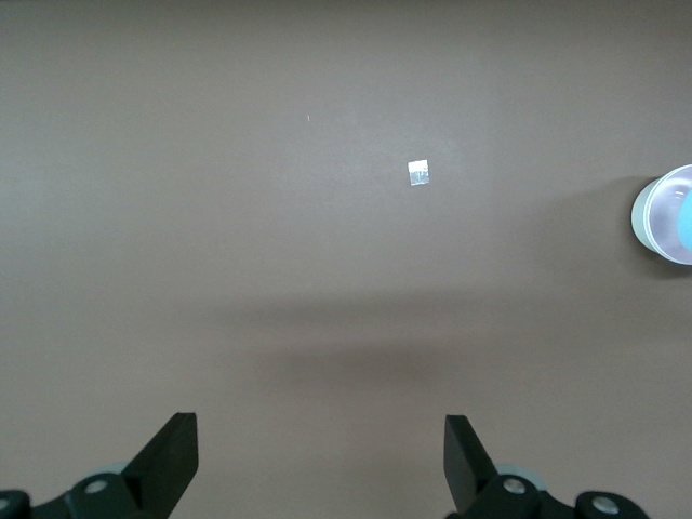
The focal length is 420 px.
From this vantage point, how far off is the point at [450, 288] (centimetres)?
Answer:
55.6
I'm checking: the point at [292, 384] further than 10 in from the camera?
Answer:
Yes
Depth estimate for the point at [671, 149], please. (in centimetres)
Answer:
52.0
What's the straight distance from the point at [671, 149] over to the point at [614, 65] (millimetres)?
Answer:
128
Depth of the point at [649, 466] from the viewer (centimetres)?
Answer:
57.2
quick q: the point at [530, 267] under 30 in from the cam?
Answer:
Yes
